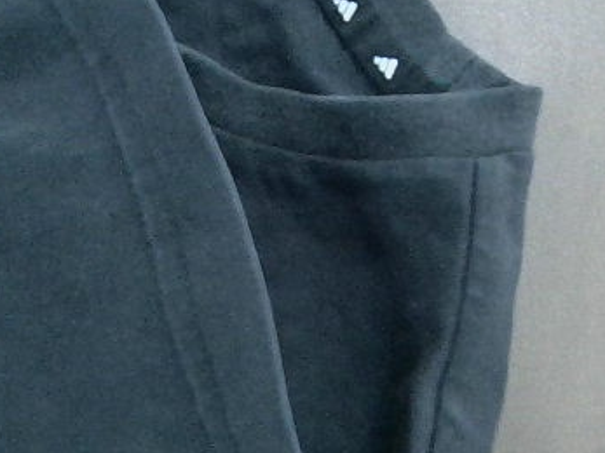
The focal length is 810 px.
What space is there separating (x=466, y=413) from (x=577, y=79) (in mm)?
88

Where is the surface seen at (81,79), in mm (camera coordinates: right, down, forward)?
(-50, -33, 181)

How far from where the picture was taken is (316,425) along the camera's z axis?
173 millimetres

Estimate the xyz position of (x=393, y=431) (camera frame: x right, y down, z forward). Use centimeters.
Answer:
(1.9, 4.4, 17.0)

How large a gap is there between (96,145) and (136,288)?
0.03 metres

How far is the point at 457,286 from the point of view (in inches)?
6.85

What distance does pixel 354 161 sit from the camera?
0.19 meters

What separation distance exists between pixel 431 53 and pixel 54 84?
88mm

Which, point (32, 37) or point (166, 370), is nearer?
point (166, 370)

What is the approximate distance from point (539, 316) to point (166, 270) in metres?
0.08

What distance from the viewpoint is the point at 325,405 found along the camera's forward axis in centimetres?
17.4

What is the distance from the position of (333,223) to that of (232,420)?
0.05 metres

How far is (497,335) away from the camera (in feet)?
0.56

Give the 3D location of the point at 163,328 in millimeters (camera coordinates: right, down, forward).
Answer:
(-29, 21, 164)

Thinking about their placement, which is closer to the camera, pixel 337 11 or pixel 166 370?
pixel 166 370

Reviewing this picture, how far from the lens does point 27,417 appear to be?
6.63 inches

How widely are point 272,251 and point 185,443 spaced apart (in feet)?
0.16

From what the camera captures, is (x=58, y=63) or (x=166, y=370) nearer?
(x=166, y=370)

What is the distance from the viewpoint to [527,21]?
0.21 m

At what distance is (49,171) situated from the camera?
0.18 metres

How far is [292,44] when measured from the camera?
202mm
